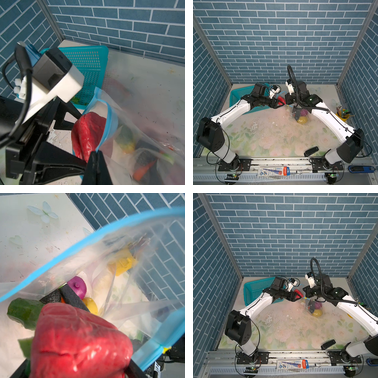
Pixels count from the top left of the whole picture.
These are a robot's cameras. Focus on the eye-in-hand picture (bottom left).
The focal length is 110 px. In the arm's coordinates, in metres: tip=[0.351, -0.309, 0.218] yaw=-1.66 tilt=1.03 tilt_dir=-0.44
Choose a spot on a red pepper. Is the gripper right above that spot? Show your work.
Red pepper: pixel (77, 343)
Going straight down, the gripper lands at: (75, 356)
Gap right in the image: about -0.020 m
Gap up in the image: about 0.006 m
Image right, in the arm's axes = (cos(yaw), sin(yaw)) = (cos(-1.66), sin(-1.66)) = (-0.089, -0.996)
Image up, in the arm's axes = (-sin(yaw), cos(yaw)) = (0.996, -0.089)
Move = gap right * image right + gap up * image up = -0.020 * (-0.089, -0.996) + 0.006 * (0.996, -0.089) = (0.008, 0.019) m
Goal = tip + move = (0.351, -0.309) + (0.008, 0.019) = (0.359, -0.290) m
Distance to move = sqrt(0.008^2 + 0.019^2) = 0.021 m
Lined up (within 0.02 m)? 0.021 >= 0.02, so no
